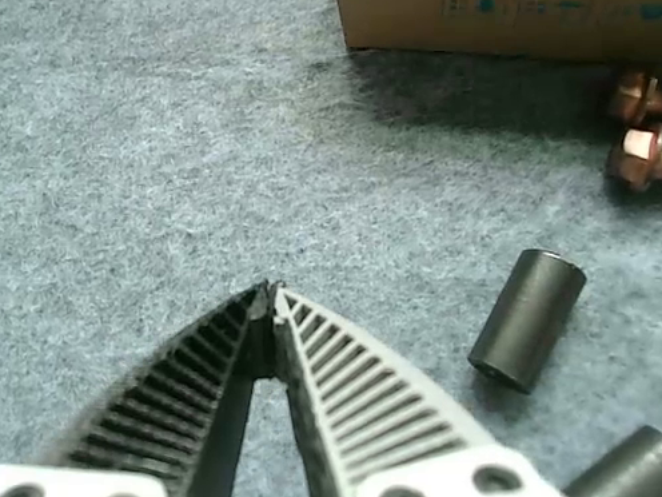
Q: Actual length of the loose sleeve, please. I need it in cm. Round it.
A: 3 cm.
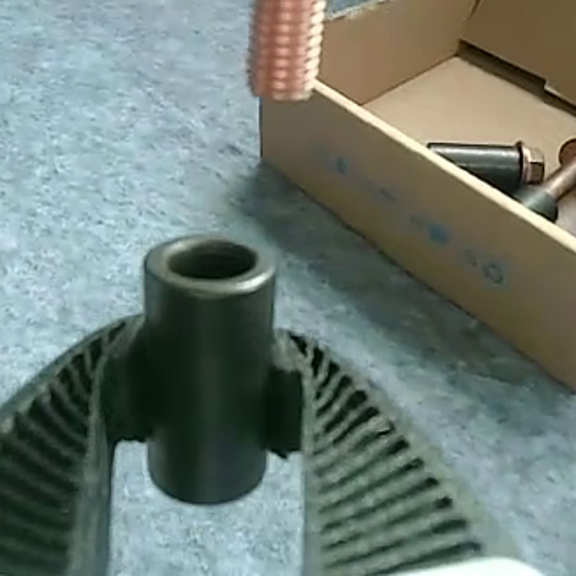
Q: Actual length of the black sleeve, please. I need it in cm. Round it.
A: 4 cm.
